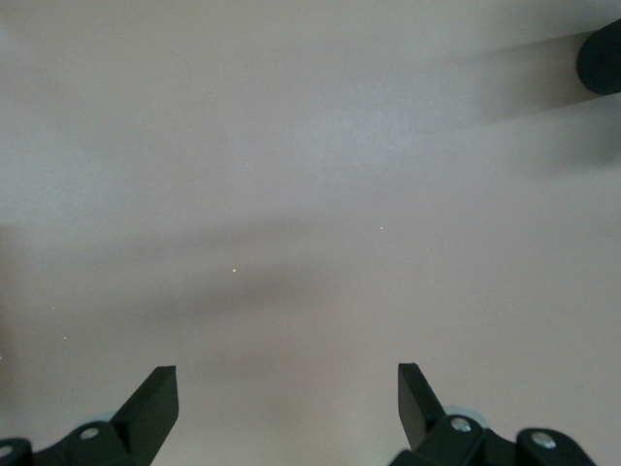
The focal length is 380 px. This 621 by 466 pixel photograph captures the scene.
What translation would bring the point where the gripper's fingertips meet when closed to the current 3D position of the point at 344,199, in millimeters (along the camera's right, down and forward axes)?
(60, -114, 422)

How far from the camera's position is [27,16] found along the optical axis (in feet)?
1.790

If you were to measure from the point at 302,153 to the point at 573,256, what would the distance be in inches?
18.23

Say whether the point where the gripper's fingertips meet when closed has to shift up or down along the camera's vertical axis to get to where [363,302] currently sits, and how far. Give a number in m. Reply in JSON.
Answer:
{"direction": "down", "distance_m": 0.051}

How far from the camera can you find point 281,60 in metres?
0.553

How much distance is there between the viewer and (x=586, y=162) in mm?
572

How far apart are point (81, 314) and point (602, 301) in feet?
2.822

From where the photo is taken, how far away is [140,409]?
118mm

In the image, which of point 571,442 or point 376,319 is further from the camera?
point 376,319

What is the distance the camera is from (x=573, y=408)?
2.100 ft

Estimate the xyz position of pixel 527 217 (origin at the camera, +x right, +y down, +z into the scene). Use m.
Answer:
(0.337, -0.026, 0.587)

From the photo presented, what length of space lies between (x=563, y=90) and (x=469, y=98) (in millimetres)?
141

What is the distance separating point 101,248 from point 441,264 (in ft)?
1.800

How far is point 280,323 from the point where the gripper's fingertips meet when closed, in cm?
46.6

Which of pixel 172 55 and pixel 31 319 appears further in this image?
pixel 31 319

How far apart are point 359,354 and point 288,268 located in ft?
0.620

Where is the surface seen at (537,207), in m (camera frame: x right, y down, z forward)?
(0.351, -0.043, 0.584)

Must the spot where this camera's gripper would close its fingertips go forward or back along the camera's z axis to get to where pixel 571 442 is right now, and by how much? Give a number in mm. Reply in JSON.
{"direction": "back", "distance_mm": 70}

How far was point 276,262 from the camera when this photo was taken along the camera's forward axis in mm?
603

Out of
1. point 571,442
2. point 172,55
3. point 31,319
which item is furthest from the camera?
point 31,319

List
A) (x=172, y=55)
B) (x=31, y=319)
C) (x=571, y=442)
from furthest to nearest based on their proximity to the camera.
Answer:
(x=31, y=319) > (x=172, y=55) > (x=571, y=442)

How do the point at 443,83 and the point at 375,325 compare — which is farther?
the point at 375,325

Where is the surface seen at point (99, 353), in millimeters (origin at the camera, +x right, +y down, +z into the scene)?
(-363, 203, 633)

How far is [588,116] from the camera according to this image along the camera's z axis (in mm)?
561

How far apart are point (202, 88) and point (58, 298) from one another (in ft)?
1.369

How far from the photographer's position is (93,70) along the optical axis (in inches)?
21.93

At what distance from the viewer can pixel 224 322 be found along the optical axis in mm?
621
